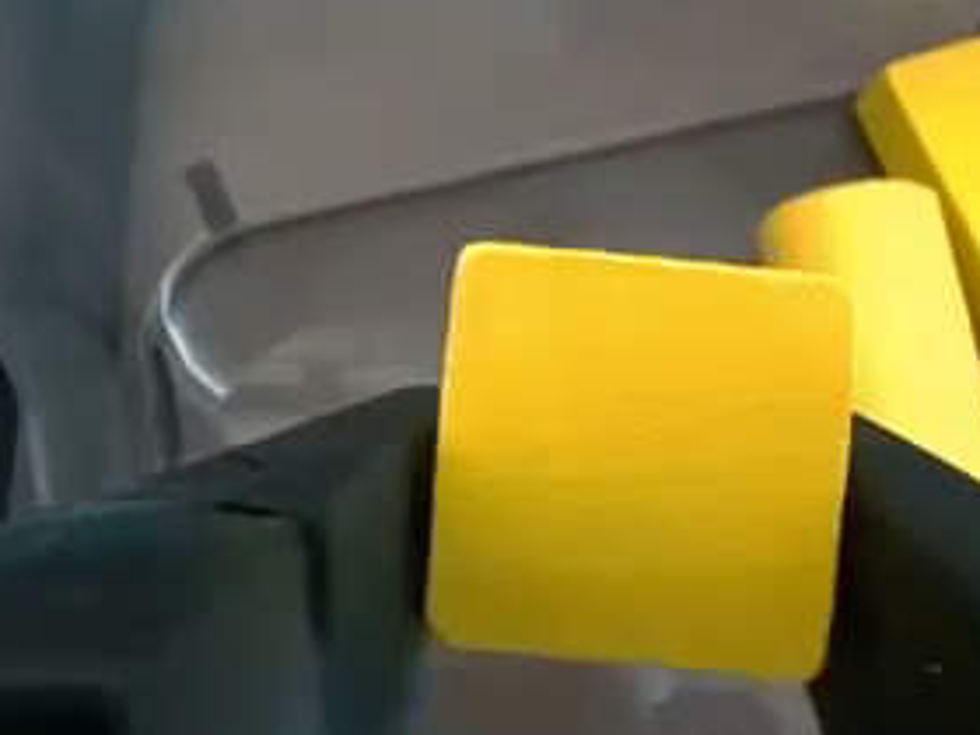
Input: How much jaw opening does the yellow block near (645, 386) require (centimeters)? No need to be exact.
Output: 3 centimeters or so.
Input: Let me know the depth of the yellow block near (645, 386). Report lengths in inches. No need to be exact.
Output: That's 3 inches.
